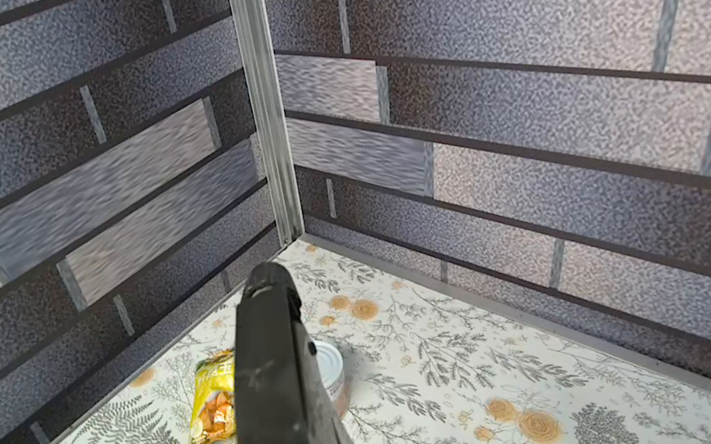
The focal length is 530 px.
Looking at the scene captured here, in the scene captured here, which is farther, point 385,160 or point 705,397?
point 385,160

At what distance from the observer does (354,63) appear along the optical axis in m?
0.738

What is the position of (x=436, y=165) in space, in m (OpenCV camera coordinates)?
(0.103, -0.071, 0.745)

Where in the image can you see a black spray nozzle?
(271, 392)

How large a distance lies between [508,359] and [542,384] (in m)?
0.048

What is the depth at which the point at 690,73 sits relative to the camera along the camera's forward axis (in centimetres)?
54.4

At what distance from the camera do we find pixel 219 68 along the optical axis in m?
0.762

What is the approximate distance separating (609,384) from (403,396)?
0.224 metres

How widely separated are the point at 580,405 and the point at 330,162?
0.461 metres

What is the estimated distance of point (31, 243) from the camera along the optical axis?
58.1 cm

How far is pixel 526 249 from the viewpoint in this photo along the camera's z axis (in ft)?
2.386

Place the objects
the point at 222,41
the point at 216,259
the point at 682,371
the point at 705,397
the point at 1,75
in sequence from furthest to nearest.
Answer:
the point at 216,259
the point at 222,41
the point at 682,371
the point at 705,397
the point at 1,75

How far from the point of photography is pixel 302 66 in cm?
79.5

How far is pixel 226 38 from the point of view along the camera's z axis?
0.764 metres

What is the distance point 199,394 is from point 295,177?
1.363 feet

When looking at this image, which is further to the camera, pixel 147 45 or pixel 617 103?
pixel 147 45

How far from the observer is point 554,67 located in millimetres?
604

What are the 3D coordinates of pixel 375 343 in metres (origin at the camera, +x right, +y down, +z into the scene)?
(0.022, 0.151, 0.713)

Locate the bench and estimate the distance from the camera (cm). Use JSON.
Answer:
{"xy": [445, 351], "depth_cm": 69.6}
